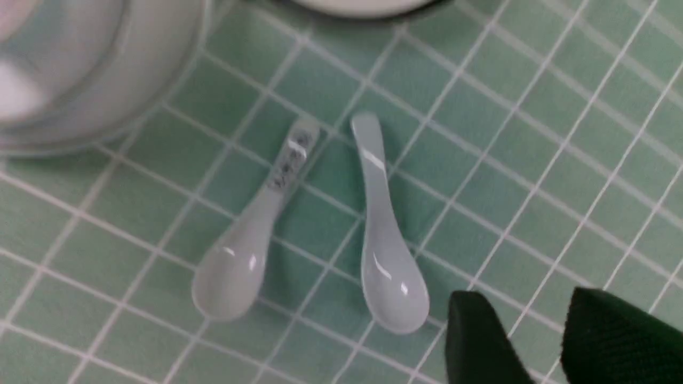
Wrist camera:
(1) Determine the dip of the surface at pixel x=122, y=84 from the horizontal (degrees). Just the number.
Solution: 27
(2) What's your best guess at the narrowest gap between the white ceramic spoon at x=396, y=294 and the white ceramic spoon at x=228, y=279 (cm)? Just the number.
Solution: 2
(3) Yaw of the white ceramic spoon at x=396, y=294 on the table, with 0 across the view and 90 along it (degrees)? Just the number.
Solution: 77
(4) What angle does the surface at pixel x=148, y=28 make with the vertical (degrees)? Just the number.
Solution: 73
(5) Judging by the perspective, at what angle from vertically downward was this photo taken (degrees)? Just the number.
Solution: 13
